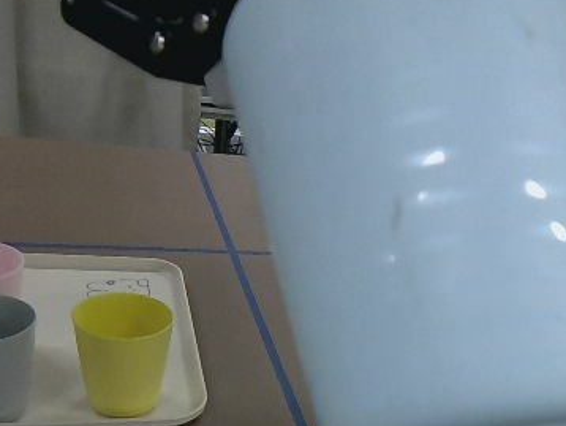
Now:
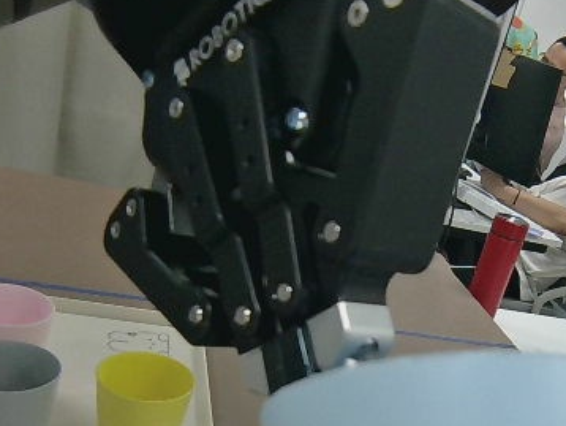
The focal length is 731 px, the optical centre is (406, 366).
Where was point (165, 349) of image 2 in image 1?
[144, 292]
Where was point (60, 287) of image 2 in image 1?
[33, 243]
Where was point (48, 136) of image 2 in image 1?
[7, 99]
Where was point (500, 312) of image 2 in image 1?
hidden
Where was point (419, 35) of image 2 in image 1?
out of view
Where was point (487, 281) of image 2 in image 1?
hidden
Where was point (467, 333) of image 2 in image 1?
hidden
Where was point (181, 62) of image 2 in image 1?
out of view
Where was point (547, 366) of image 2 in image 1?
moved
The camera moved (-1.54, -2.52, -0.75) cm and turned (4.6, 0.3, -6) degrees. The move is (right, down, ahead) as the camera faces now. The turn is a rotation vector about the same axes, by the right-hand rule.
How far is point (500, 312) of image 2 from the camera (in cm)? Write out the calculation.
In image 1: hidden, so can't triangulate
Depth ≈ 150.1 cm
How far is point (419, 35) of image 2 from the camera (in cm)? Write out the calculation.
In image 1: out of view, so can't triangulate
Depth ≈ 15.1 cm
